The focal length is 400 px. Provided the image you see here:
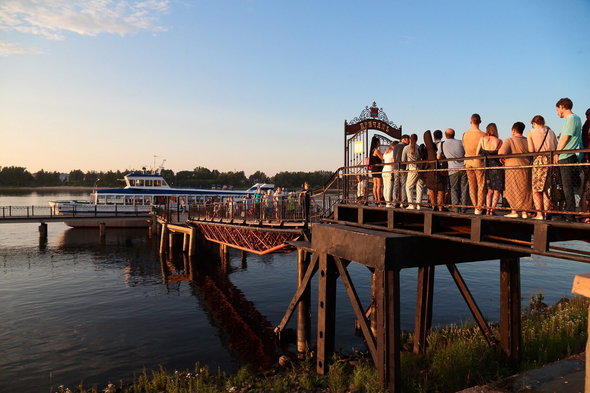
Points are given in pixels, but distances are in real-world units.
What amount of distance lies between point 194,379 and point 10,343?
8.41 m

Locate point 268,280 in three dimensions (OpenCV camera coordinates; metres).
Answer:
(-1.63, 5.12, 24.39)

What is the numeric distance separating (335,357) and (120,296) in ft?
45.5

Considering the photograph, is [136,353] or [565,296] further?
[565,296]

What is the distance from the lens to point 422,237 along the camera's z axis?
7914mm

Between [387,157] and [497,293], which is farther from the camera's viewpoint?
[497,293]

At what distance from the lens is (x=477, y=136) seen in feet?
26.0

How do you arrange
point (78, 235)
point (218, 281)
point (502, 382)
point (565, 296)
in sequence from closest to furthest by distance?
1. point (502, 382)
2. point (565, 296)
3. point (218, 281)
4. point (78, 235)

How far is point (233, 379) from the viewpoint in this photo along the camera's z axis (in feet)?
34.3

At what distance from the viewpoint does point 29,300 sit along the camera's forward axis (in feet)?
65.7

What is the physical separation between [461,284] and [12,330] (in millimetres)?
16576

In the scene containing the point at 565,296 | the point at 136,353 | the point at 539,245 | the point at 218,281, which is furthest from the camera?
the point at 218,281

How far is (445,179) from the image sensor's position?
868 centimetres

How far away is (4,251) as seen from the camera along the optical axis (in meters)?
35.3

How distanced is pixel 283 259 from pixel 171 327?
54.0 ft

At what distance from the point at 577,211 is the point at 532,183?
30.4 inches

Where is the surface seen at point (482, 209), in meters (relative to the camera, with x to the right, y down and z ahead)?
(3.48, 0.25, 7.48)

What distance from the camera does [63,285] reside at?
23172 mm

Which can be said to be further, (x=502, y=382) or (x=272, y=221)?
(x=272, y=221)

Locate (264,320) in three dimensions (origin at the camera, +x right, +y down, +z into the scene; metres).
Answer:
(-1.26, 5.21, 16.83)

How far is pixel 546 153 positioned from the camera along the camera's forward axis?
19.3ft

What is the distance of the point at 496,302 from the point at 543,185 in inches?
581

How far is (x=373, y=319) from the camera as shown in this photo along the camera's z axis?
11992mm
